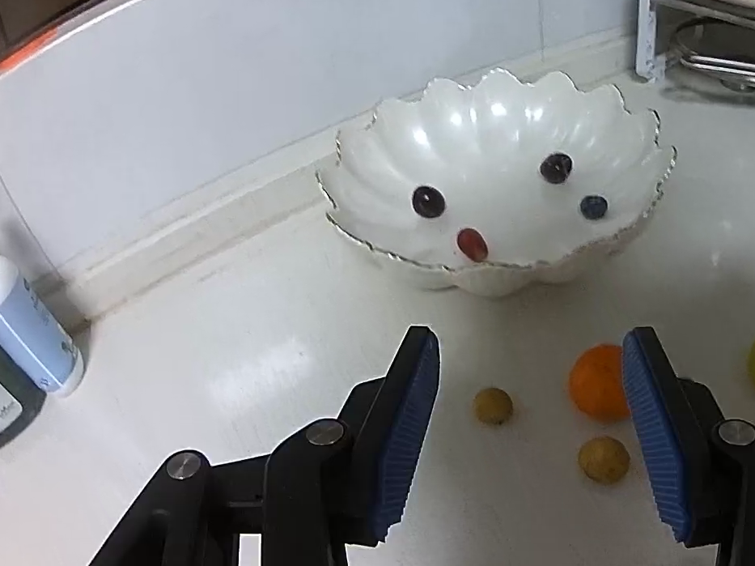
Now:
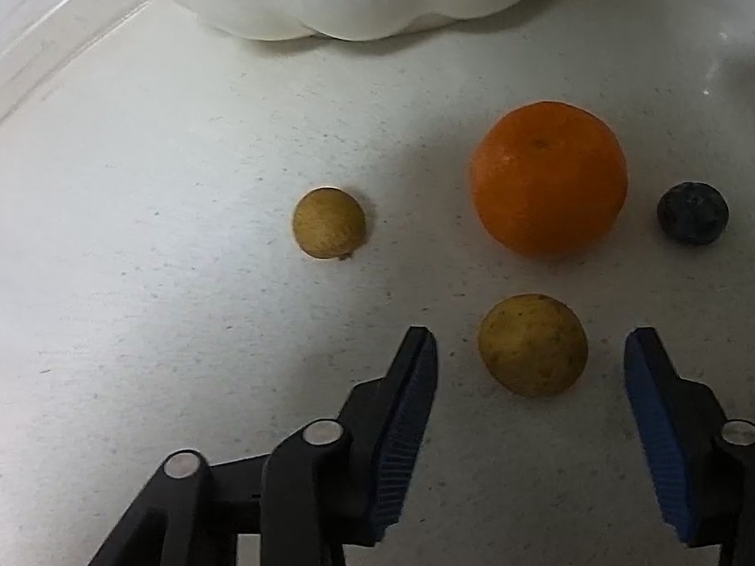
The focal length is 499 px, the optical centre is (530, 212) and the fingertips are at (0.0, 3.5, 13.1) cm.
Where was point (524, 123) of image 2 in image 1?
[597, 355]
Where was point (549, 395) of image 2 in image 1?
[612, 482]
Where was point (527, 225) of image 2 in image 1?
[600, 405]
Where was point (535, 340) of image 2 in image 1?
[606, 456]
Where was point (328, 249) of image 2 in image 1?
[493, 420]
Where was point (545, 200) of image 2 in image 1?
[609, 394]
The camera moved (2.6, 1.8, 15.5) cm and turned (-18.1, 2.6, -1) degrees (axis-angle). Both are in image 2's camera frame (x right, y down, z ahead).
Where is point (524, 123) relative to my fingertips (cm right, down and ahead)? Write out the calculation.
Match in image 1: (597, 355)
Lens distortion: too large to triangulate
Depth ~ 13.6 cm
Right of the camera = (x - centre x) * depth / focal length = (524 - 530) * 13.6 / 499 = -0.2 cm
Down from the camera = (y - centre y) * depth / focal length = (123 - 212) * 13.6 / 499 = -2.4 cm
From the fingertips = (right, down, depth) - fingertips = (-0.2, -2.4, 13.6) - (0.0, 3.5, 13.1) = (-0.2, -5.9, 0.5) cm
Between the fingers? no
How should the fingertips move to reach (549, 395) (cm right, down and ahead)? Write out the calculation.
Match in image 1: (612, 482)
Lens distortion: too large to triangulate
Depth ~ 11.8 cm
Right of the camera ~ 0.5 cm
Down from the camera ~ 4.5 cm
From the fingertips = (right, down, depth) - fingertips = (0.5, 4.5, 11.8) - (0.0, 3.5, 13.1) = (0.5, 1.0, -1.3) cm
Between the fingers? yes
